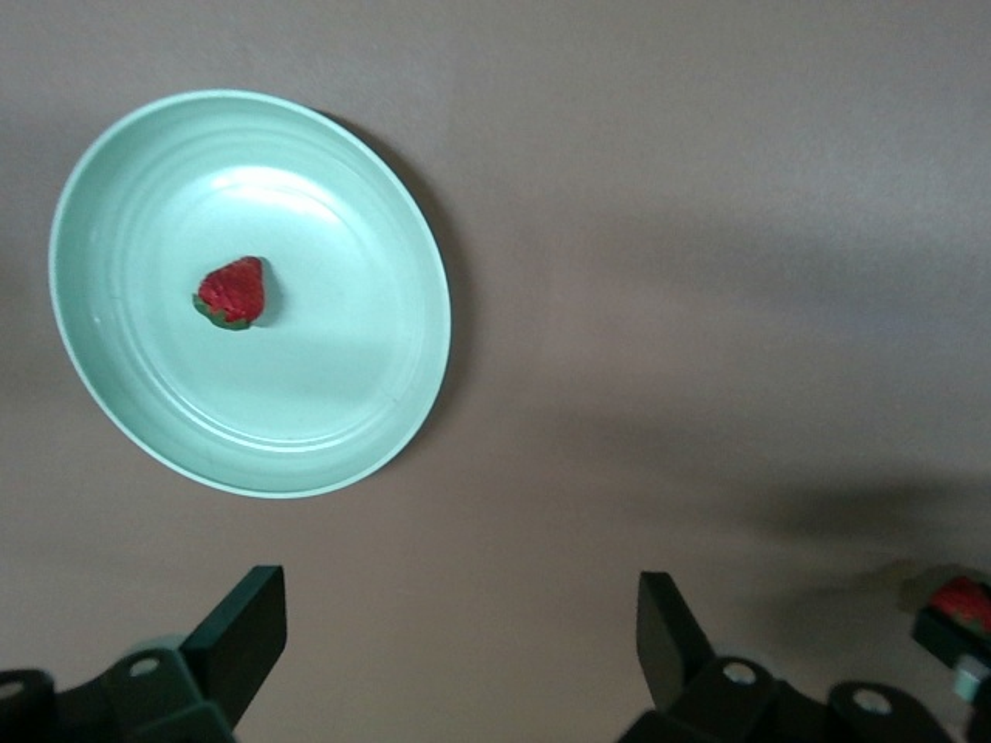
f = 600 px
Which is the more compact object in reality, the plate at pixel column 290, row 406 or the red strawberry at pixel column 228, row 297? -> the red strawberry
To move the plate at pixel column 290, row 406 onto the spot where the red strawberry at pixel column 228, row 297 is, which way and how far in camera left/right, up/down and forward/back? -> left 1.5cm; up 5.3cm; back 4.2cm
